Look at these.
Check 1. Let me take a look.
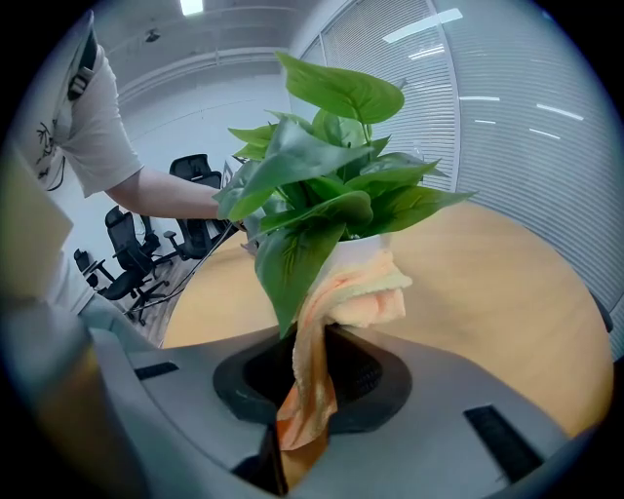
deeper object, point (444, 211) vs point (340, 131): Point (444, 211)
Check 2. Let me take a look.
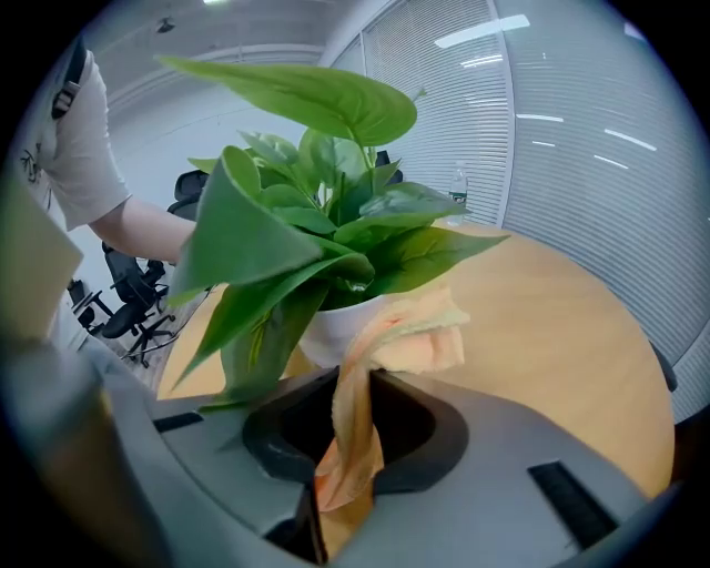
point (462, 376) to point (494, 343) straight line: 67 mm
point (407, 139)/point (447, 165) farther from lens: Point (407, 139)
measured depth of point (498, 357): 145 mm
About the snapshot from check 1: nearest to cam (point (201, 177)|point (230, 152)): Point (201, 177)
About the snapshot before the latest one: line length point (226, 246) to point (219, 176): 1138 mm
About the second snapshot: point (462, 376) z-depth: 138 mm
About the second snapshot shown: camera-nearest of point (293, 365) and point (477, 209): Point (293, 365)
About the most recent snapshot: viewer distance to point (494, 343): 161 mm
